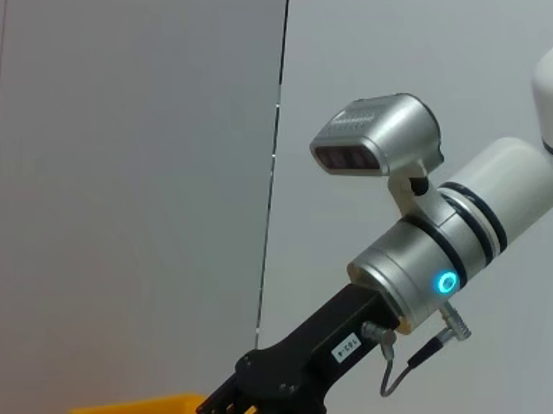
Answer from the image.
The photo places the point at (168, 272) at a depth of 831 millimetres.
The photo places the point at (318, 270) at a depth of 968 millimetres.
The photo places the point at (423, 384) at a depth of 920 millimetres.
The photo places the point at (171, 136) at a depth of 826 millimetres.
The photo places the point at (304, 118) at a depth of 985 millimetres.
